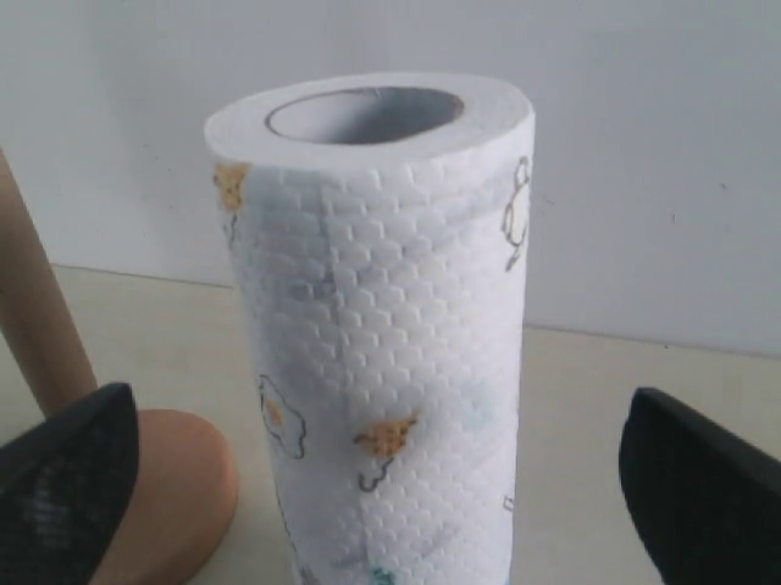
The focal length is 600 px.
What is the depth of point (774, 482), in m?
0.084
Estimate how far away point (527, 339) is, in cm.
45.2
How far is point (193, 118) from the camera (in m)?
0.461
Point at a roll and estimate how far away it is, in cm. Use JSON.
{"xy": [372, 189], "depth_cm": 12.2}
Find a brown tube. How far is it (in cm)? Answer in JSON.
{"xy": [37, 323], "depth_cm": 27.6}
